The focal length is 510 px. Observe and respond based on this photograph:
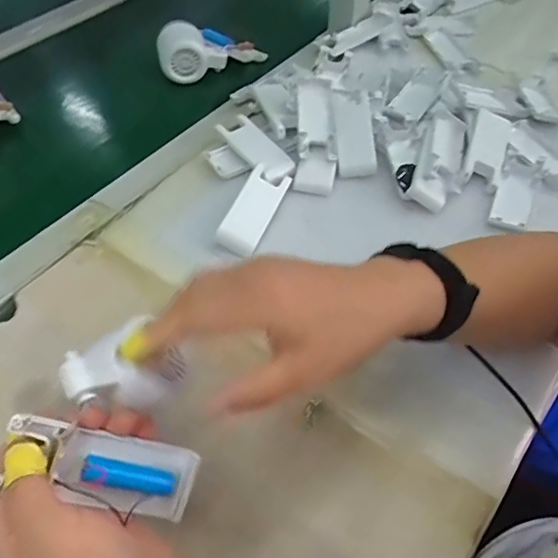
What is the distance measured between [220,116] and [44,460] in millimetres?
426

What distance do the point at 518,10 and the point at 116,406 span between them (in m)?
0.685

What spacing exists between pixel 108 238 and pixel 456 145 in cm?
35.6

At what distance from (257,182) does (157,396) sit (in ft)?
0.843

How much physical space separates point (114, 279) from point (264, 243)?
151 millimetres

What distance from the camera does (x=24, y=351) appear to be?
420 millimetres

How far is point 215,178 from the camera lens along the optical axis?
0.517 m

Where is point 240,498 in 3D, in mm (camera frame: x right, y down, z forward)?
(-25, 145, 343)

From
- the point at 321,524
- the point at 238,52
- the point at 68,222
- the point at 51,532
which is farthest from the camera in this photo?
the point at 238,52

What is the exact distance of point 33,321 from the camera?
0.437 metres

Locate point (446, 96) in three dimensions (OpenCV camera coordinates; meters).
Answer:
(0.188, -0.205, 0.574)

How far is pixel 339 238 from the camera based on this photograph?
518 millimetres

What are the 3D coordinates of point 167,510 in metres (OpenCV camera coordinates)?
(-0.065, 0.135, 0.303)

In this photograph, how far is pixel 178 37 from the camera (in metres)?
0.591

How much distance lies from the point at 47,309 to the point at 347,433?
0.272 m

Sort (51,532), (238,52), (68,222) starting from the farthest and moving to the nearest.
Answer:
1. (238,52)
2. (68,222)
3. (51,532)

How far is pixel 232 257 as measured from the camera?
47.5 centimetres

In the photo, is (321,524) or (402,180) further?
(402,180)

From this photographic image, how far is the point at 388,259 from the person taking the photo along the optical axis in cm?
31.2

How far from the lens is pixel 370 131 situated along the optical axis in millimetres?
537

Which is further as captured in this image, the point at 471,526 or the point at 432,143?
the point at 432,143

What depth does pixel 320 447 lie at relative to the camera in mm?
370

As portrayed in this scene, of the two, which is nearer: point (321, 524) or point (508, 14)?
point (321, 524)
